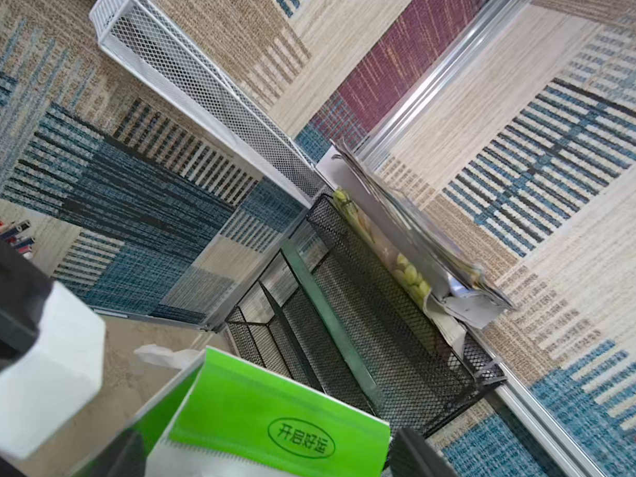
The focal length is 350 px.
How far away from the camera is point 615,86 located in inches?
21.53

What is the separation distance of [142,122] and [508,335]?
574 mm

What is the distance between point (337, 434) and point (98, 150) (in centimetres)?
45.2

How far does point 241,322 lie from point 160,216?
0.257 metres

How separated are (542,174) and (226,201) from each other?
1.593ft

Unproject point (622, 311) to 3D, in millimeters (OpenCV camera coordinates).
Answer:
(359, 84, 477)

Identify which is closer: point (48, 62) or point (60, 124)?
point (48, 62)

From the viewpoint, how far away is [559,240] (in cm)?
52.9

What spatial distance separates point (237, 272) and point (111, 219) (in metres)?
0.297

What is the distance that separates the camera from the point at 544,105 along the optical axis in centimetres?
58.7

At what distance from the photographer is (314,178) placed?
0.590 metres

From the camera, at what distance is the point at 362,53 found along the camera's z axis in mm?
581

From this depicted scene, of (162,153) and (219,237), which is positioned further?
(219,237)

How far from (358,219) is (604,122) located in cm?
36.3

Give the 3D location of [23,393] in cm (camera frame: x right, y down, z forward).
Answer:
(-6.9, 3.4, 7.1)

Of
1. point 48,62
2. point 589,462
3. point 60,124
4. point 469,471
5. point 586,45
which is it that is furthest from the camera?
point 586,45

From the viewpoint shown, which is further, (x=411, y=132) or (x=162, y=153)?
(x=411, y=132)

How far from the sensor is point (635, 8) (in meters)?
0.563

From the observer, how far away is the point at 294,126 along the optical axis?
597 millimetres

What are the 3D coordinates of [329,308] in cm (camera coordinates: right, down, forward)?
(1.3, 9.5, 51.1)

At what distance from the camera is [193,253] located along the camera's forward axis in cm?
64.4

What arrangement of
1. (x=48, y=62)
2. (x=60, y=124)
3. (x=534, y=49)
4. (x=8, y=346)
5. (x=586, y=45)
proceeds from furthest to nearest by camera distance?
(x=534, y=49)
(x=586, y=45)
(x=60, y=124)
(x=48, y=62)
(x=8, y=346)

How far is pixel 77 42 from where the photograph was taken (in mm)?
360
